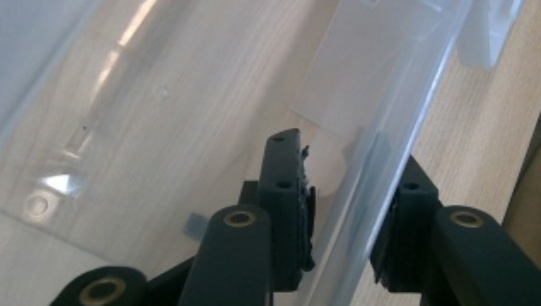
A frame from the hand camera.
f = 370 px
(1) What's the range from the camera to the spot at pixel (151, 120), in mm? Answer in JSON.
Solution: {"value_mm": 166}
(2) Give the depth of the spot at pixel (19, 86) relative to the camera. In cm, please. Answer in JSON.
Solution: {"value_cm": 16.4}
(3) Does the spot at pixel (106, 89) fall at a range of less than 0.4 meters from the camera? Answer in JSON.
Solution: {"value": true}
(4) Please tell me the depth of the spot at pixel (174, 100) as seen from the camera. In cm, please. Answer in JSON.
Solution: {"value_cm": 16.8}
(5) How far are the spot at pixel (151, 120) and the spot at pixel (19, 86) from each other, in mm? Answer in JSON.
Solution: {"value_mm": 54}
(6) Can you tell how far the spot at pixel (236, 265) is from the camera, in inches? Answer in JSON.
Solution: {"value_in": 2.4}
